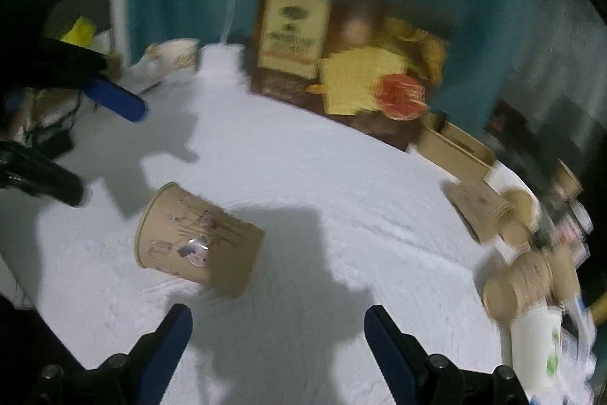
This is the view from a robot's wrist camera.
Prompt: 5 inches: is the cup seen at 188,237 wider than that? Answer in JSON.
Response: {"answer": false}

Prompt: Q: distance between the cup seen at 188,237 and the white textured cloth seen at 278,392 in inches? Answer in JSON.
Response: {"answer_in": 5.0}

